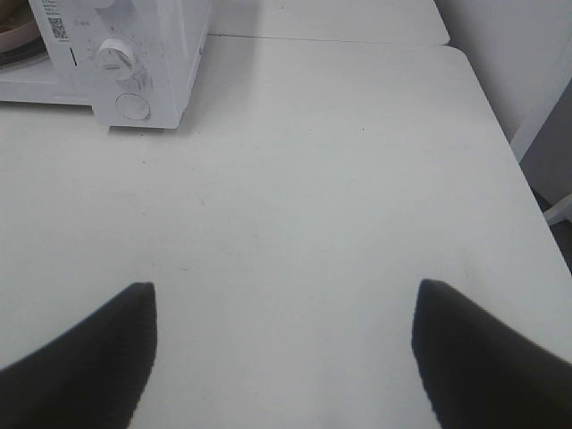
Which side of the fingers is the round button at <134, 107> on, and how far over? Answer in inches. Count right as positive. -6.3
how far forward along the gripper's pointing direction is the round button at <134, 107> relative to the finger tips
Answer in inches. 15.9
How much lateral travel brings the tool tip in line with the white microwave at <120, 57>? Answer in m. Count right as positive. -0.152
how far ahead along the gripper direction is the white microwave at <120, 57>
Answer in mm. 355
